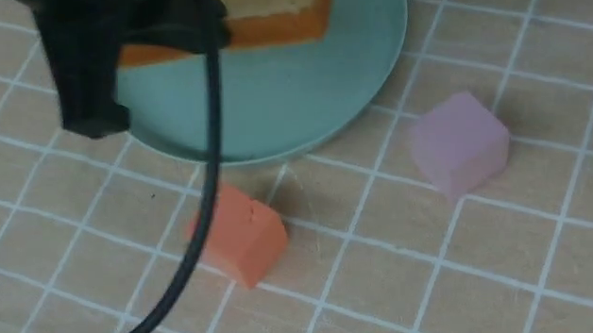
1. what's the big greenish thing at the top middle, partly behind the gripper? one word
Plate
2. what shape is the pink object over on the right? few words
A cube
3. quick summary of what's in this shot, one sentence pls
A dark gripper with a cable hangs over a tiled surface with an orange-red cube, a pink cube and a mint-green plate holding an orange and cream item.
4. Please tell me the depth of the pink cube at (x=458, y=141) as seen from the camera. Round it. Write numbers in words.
Forty-two centimetres.
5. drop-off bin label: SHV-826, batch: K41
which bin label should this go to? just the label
SHV-826
